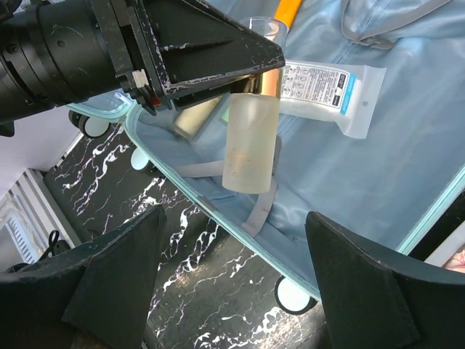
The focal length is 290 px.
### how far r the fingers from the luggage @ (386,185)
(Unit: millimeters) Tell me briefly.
From the fingertips, the distance to the luggage @ (386,185) comes to 318 mm.

